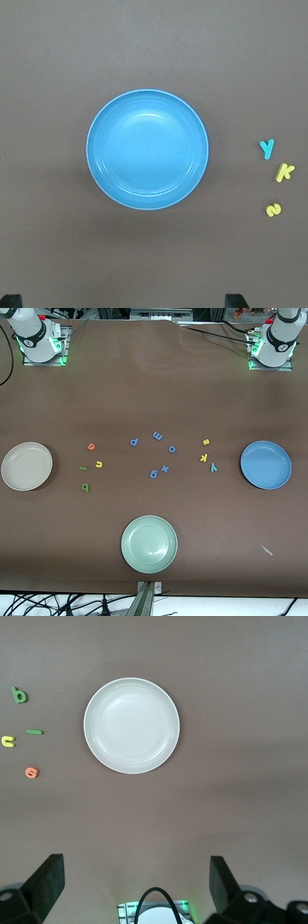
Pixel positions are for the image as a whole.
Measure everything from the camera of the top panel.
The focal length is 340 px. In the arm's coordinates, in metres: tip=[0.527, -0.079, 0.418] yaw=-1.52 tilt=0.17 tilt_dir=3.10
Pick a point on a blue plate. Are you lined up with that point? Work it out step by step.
Blue plate: pixel (148, 150)
Spot straight below the gripper: (144, 146)
Error right in the image: about 0.007 m
Error up in the image: about -0.006 m
Image right, in the arm's axes = (cos(yaw), sin(yaw)) = (cos(-1.52), sin(-1.52)) = (0.051, -0.999)
Image up, in the arm's axes = (-sin(yaw), cos(yaw)) = (0.999, 0.051)
Move = error right * image right + error up * image up = 0.007 * (0.051, -0.999) + (-0.006) * (0.999, 0.051) = (-0.006, -0.007) m
Goal = tip + move = (0.527, -0.079) + (-0.006, -0.007) = (0.521, -0.086) m
Length of the move = sqrt((-0.006)^2 + (-0.007)^2) = 0.009 m
Lined up (within 0.02 m)? 0.009 < 0.02, so yes
